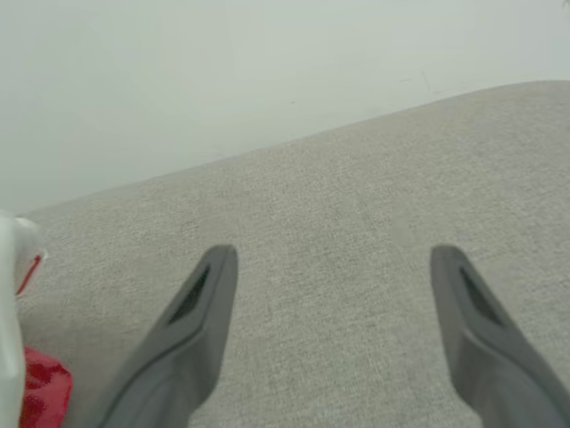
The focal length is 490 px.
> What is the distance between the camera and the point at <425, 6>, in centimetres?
55.5 cm
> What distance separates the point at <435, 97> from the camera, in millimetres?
607 mm
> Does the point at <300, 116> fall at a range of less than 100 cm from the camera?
yes
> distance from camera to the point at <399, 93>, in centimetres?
60.0 cm
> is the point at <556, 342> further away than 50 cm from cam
no
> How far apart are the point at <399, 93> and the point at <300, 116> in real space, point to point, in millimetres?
126 mm
